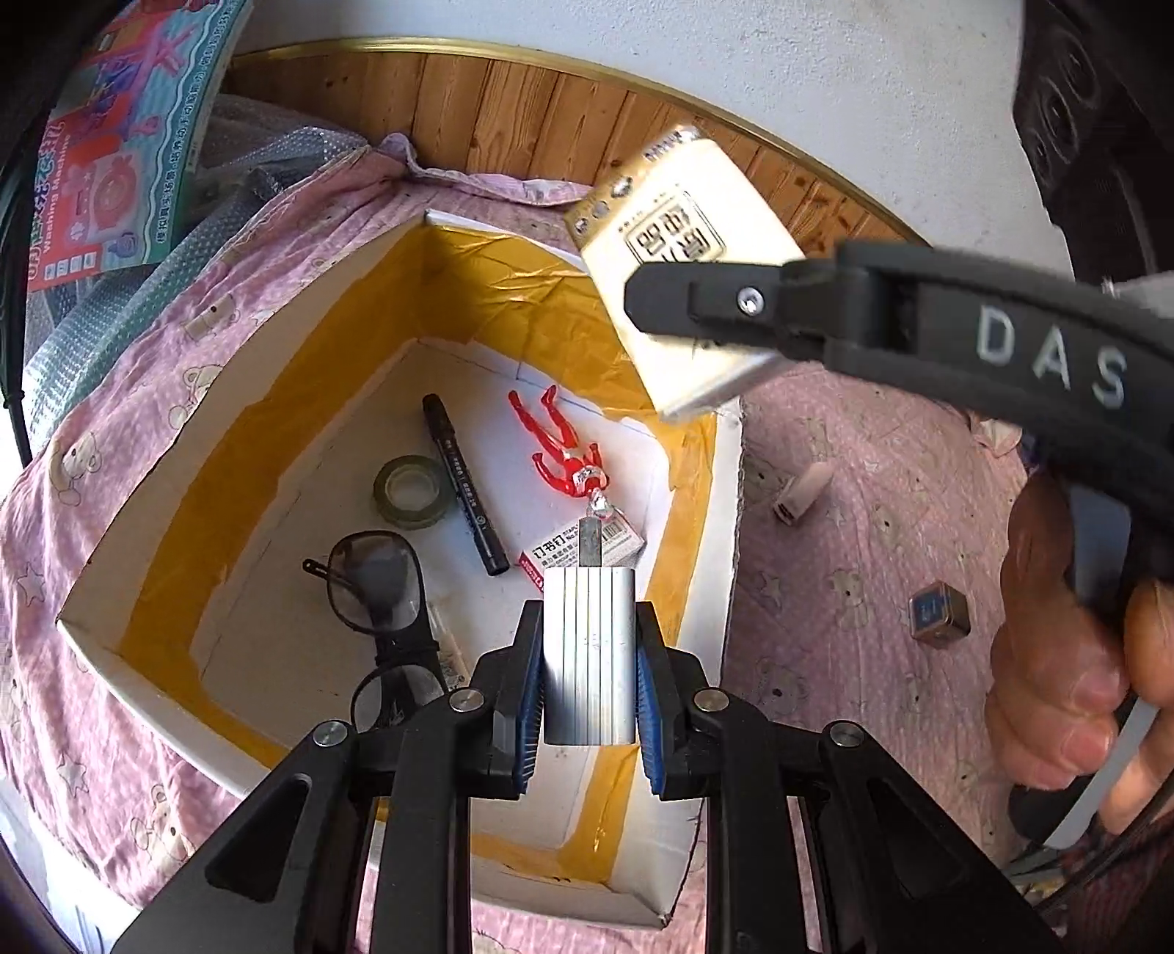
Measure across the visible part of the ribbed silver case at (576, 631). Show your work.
Real span ≈ 2.1 cm
Edges: (543, 631), (635, 631)
Span in pixels = 635 − 543 = 92 px
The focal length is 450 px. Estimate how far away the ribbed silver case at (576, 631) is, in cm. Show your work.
Depth = focal length × real span ÷ span in pixels = 450 × 2.1 ÷ 92 = 10.3 cm
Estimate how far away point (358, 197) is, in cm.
40.0
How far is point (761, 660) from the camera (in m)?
0.28
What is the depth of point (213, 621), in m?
0.17
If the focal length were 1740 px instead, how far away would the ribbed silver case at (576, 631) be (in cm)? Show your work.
Depth = focal length × real span ÷ span in pixels = 1740 × 2.1 ÷ 92 = 39.7 cm
